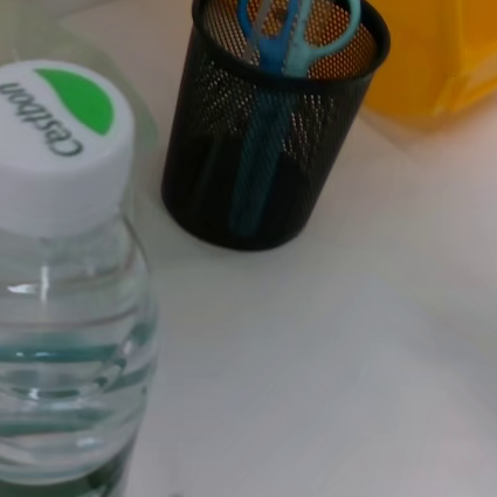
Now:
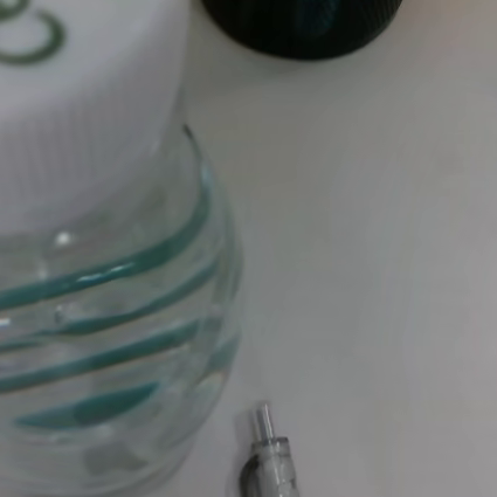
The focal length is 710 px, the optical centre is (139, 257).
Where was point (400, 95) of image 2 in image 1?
[303, 284]
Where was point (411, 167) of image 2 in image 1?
[307, 336]
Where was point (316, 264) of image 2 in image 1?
[230, 396]
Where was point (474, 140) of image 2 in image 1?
[355, 323]
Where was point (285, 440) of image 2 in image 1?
out of view
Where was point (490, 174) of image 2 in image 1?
[366, 348]
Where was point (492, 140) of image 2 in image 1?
[369, 325]
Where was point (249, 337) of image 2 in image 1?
[172, 444]
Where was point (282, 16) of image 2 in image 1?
[220, 217]
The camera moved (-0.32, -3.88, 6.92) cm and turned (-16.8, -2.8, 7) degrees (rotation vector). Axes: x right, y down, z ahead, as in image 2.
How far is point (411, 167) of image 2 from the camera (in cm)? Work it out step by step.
Same point in image 1: (307, 336)
Lens distortion: small
Corrected for the turn = (307, 336) rotated by (16.8, 2.8, -7) degrees = (343, 102)
Disparity in x = 343 - 411 = -68 px
Pixels from centre = 343 - 139 = 204 px
Depth = (focal length · move right - pixels from centre · move ahead) / disparity = (710 · (-0.32) - 204 · 6.92) / (-68) = (-227.2 - 1411.68) / (-68) = -1638.88 / (-68) = 24.1 cm
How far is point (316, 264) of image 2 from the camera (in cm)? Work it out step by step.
Same point in image 1: (230, 396)
Lens distortion: small
Corrected for the turn = (230, 396) rotated by (16.8, 2.8, -7) degrees = (268, 172)
Disparity in y = 172 - 264 = -92 px
Pixels from centre = 172 - 257 = -85 px
Depth = (focal length · move down - pixels from centre · move ahead) / disparity = (710 · (-3.88) - (-85) · 6.92) / (-92) = (-2754.8 - (-588.2)) / (-92) = -2166.6 / (-92) = 23.6 cm
